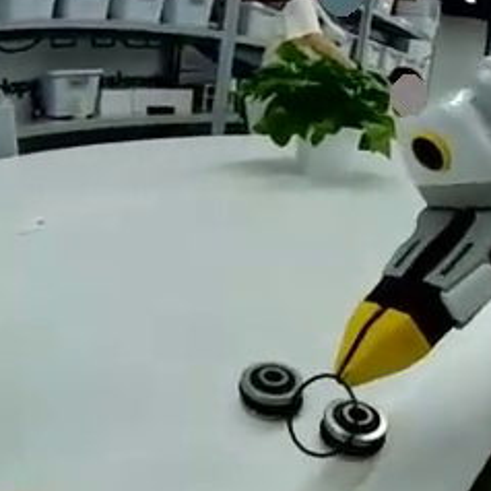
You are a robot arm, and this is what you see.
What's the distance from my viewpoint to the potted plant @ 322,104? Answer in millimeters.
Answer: Depth: 859 mm.
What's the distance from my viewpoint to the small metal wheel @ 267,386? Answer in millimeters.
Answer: Depth: 285 mm.
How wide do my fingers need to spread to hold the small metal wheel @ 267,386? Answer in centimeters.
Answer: Maybe 3.8 cm.
